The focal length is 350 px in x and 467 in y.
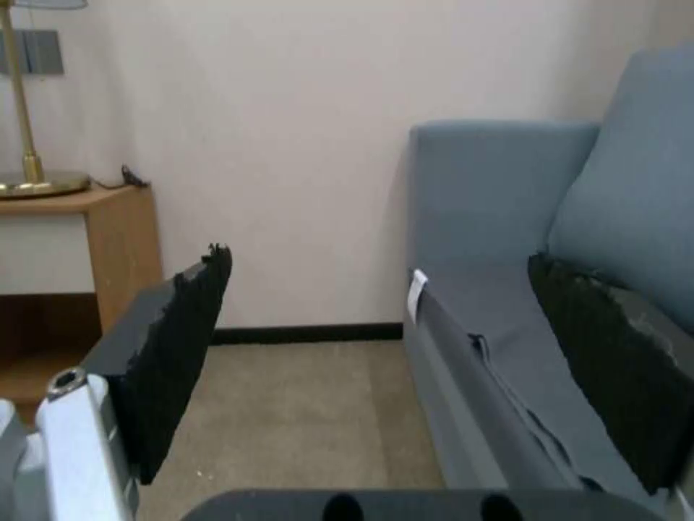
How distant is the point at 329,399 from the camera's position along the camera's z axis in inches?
40.03

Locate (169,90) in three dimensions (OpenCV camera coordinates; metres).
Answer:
(-0.550, -0.397, 1.080)

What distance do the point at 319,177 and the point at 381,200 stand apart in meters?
0.213

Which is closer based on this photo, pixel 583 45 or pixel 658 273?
pixel 658 273

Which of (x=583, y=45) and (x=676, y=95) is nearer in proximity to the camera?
(x=676, y=95)

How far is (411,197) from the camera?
1079 mm

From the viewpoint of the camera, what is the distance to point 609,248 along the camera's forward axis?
2.576 ft

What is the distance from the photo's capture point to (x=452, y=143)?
101.5cm

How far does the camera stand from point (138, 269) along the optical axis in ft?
3.363

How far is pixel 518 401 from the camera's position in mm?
461

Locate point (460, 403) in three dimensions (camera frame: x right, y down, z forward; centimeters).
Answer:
(19.4, 18.1, 60.0)

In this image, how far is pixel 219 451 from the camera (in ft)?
2.799

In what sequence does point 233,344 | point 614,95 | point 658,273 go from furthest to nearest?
point 233,344 → point 614,95 → point 658,273

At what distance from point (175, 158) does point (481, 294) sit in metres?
0.963

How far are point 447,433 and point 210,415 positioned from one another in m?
0.629

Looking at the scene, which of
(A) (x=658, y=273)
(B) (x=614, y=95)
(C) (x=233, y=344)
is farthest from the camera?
(C) (x=233, y=344)

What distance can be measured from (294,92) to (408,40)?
1.226ft

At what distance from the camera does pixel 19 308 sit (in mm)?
1049

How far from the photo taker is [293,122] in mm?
1120

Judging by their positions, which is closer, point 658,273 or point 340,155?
point 658,273

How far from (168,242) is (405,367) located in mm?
846

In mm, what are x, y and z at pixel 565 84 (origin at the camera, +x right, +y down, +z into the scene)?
(711, -435, 1138)

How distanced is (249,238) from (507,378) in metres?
0.902
